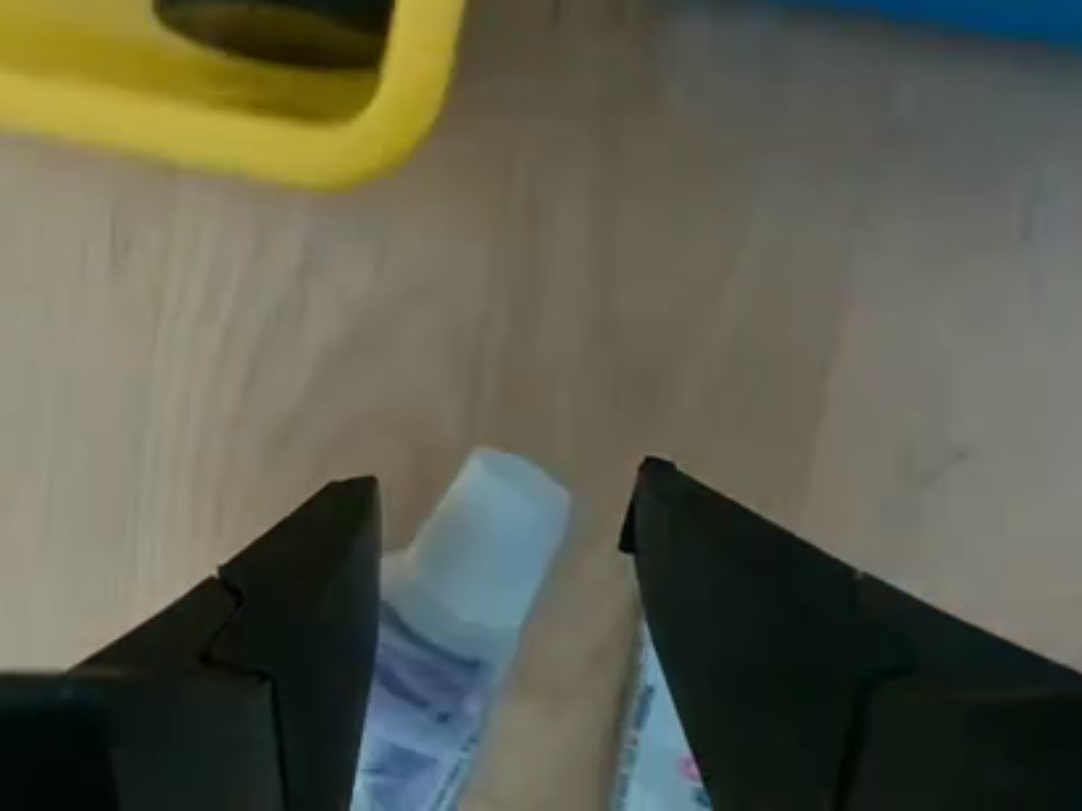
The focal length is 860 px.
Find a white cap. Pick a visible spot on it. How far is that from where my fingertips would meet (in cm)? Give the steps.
Where the fingertips would meet: at (501, 495), depth: about 11.0 cm
White cap: at (488, 538), depth: about 11.4 cm
Forward = object depth - fingertip depth = 11.4 - 11.0 = 0.4 cm
Right of the fingertips: about -0.1 cm
Down from the fingertips: about 0.7 cm
Total distance = sqrt(forward^2 + right^2 + down^2) = sqrt(0.4^2 + (-0.1)^2 + 0.7^2) = 0.8 cm
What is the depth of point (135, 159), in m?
0.12
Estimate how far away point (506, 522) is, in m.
0.11
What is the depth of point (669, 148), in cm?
11.2
